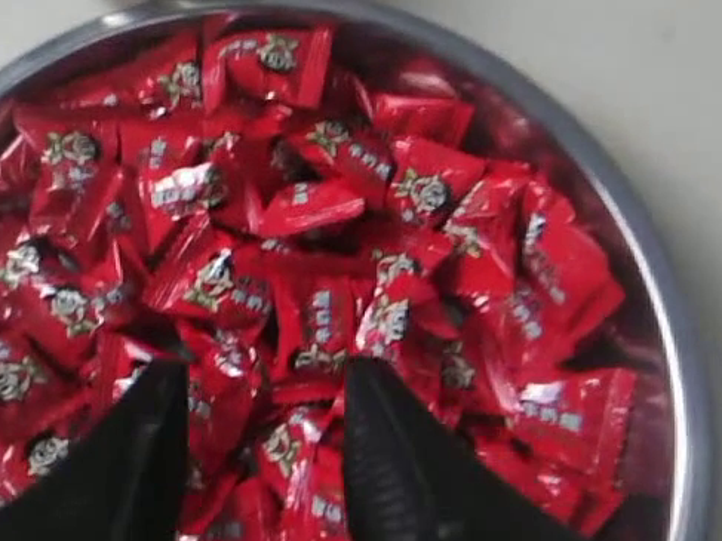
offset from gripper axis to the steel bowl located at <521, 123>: 7.2 cm right / 2.4 cm up
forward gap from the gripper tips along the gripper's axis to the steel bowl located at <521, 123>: 10.0 cm
